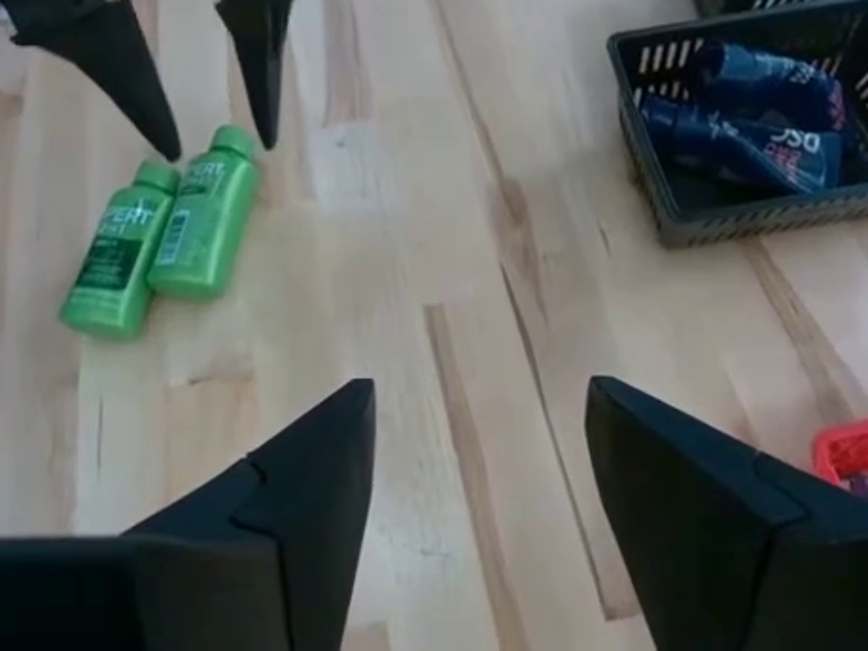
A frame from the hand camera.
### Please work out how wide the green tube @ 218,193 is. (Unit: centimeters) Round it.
3 cm

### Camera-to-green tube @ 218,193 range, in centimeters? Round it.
32 cm

